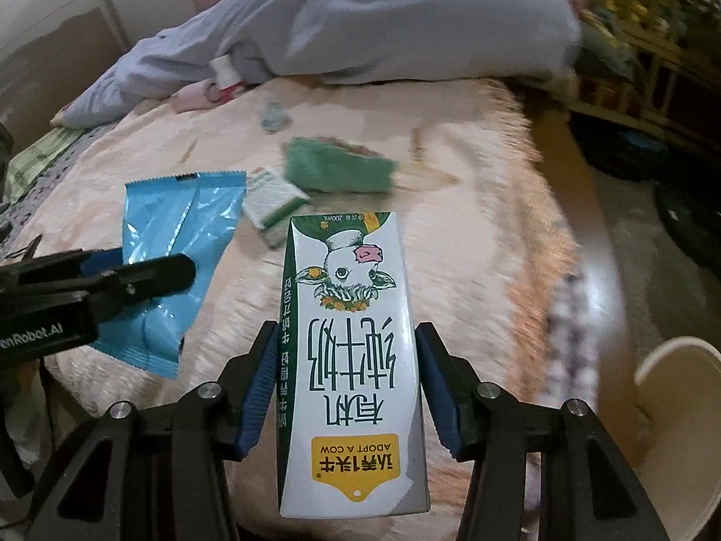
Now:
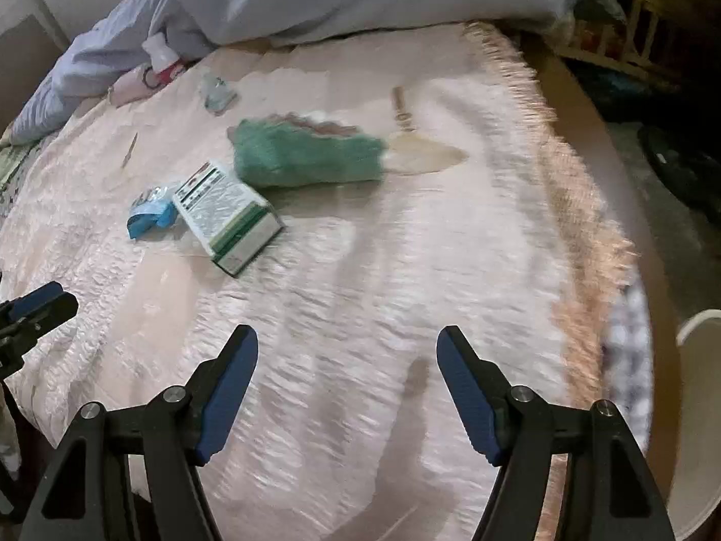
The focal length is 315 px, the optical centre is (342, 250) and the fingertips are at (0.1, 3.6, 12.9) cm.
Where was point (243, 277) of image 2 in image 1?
[281, 249]
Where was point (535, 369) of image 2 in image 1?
[488, 328]
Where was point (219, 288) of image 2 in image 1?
[260, 256]
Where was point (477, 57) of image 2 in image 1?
[482, 107]
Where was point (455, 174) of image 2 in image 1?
[448, 193]
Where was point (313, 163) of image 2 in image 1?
[345, 174]
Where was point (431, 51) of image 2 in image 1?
[447, 100]
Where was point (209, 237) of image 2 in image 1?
[259, 216]
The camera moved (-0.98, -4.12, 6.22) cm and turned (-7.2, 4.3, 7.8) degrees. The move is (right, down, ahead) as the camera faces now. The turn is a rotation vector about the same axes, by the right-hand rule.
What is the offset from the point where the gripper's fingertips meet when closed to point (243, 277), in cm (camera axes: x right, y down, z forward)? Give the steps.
Same point in image 1: (281, 249)
Lens distortion: small
Without the rotation = (281, 249) rotated by (7.2, -4.3, -7.8) degrees = (253, 219)
Disparity in y = 219 − 277 = -58 px
Pixels from centre = 219 − 250 = -31 px
Depth = (focal length × move down − pixels from centre × move ahead) ÷ disparity = (315 × (-4.12) − (-31) × 6.22) ÷ (-58) = (-1297.8 − (-192.82)) ÷ (-58) = -1104.98 ÷ (-58) = 19.1 cm
Right of the camera ≈ -6.2 cm
Down from the camera ≈ 1.7 cm
From the fingertips = (right, down, depth) − fingertips = (-6.2, 1.7, 19.1) − (0.1, 3.6, 12.9) = (-6.3, -1.9, 6.2) cm
If I closed now, would that point be between the fingertips? no
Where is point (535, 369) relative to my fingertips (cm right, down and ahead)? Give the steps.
Same point in image 1: (488, 328)
Lens distortion: too large to triangulate
Estimated depth ≈ 11.5 cm
Right of the camera ≈ 8.8 cm
Down from the camera ≈ 5.4 cm
From the fingertips = (right, down, depth) − fingertips = (8.8, 5.4, 11.5) − (0.1, 3.6, 12.9) = (8.7, 1.8, -1.4) cm
If I closed now, would that point be between the fingertips? no
